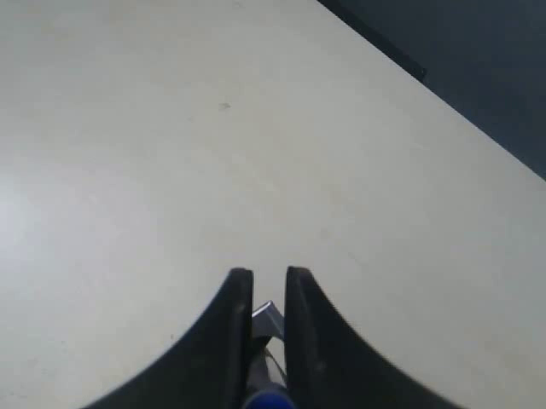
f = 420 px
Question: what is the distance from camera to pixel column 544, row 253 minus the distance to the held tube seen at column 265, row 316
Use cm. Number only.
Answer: 16.0

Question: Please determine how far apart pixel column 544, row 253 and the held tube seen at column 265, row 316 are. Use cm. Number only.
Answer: 26.9

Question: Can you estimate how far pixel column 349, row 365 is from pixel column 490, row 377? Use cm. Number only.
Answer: 24.6

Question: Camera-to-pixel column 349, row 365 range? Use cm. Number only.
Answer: 7.2

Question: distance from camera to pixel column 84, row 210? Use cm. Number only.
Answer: 28.5

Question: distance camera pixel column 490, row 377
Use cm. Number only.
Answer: 26.5

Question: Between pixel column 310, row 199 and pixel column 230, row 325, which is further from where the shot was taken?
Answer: pixel column 310, row 199

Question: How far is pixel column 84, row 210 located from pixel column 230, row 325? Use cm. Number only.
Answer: 23.3

